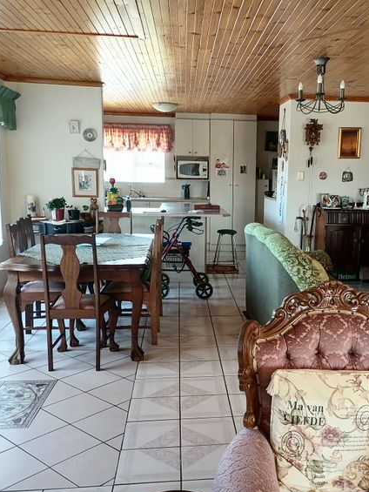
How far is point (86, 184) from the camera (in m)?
6.452
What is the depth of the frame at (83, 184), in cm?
646.4
